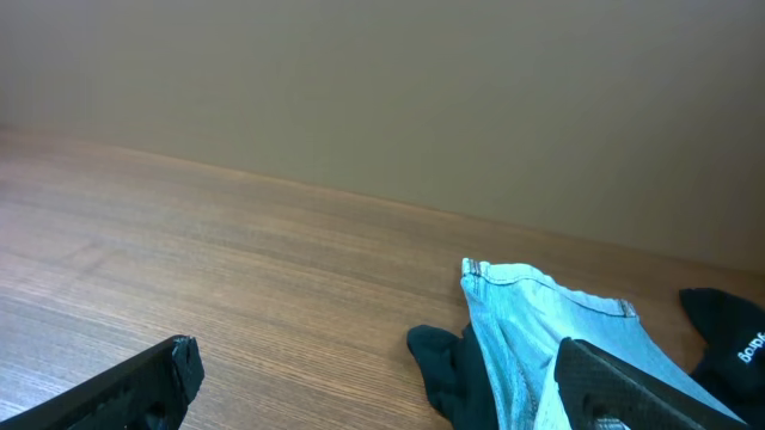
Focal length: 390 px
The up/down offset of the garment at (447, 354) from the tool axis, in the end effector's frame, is 6.5 in down.
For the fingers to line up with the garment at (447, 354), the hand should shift 2.2 in right.
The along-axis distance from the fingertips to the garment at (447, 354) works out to 6.7 in.
